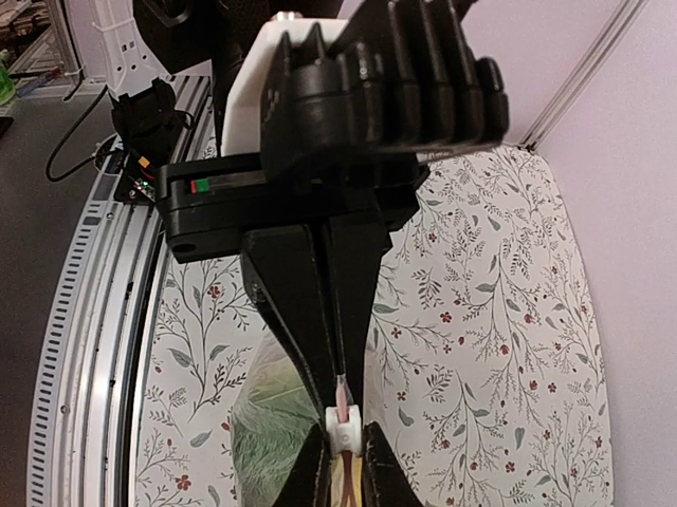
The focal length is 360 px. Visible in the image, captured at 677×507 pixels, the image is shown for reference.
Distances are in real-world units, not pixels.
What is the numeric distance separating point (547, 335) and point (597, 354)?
0.417 feet

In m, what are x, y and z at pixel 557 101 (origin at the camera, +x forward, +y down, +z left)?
(0.643, -0.326, -0.476)

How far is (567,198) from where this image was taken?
25.57 inches

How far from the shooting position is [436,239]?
21.31 inches

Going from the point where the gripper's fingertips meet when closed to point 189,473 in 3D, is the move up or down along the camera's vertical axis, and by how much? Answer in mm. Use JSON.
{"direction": "down", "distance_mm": 197}

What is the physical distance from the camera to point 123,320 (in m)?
0.395

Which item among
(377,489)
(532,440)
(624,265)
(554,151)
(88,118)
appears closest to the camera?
(377,489)

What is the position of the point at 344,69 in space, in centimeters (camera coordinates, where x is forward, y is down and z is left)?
(4.2, -2.3, -0.1)

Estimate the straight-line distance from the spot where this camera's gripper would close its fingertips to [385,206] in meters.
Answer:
0.086

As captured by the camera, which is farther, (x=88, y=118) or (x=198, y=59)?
(x=88, y=118)

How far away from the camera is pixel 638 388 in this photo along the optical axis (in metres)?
0.417

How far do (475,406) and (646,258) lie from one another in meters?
0.379

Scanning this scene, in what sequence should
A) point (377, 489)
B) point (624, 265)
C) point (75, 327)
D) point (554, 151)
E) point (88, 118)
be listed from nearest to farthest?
point (377, 489), point (75, 327), point (624, 265), point (88, 118), point (554, 151)

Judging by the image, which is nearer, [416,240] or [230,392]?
[230,392]

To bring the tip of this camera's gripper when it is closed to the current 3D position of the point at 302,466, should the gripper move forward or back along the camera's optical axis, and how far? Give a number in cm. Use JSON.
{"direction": "back", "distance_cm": 2.4}

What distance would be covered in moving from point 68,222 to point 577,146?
0.933m

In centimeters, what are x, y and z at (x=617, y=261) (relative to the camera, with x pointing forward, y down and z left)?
(50.9, 1.9, -49.1)

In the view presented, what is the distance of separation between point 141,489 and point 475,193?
671mm

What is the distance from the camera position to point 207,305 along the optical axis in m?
0.424

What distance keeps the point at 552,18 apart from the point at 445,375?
643mm

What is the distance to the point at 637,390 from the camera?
1.371ft

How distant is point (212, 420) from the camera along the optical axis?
0.360 m

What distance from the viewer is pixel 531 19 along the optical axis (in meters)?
0.496

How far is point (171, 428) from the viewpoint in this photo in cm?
34.5

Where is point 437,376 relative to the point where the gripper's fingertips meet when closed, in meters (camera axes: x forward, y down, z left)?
(0.345, 0.111, -0.125)

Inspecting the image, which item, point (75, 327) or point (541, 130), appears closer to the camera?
point (75, 327)

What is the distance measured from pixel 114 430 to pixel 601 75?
0.982 meters
